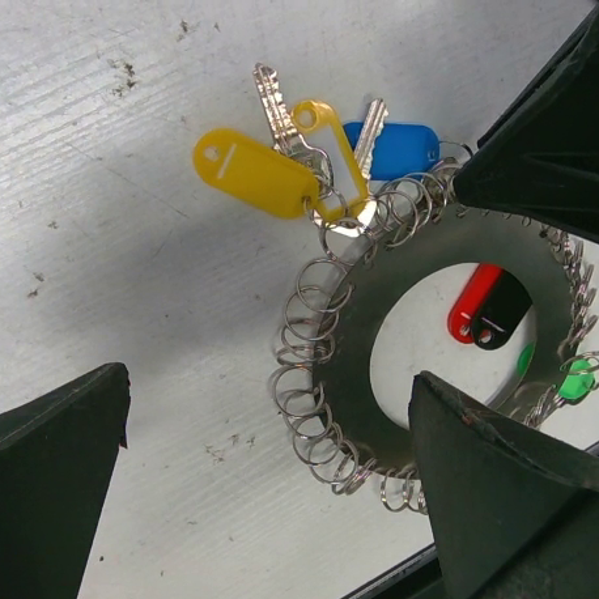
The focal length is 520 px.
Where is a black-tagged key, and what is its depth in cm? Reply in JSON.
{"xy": [505, 306], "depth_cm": 24.1}
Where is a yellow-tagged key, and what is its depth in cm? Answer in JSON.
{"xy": [236, 164], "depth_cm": 18.8}
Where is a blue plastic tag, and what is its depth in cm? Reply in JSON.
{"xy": [407, 149], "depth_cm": 20.6}
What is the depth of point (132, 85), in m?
0.18
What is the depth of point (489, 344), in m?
0.24
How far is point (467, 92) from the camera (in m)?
0.21
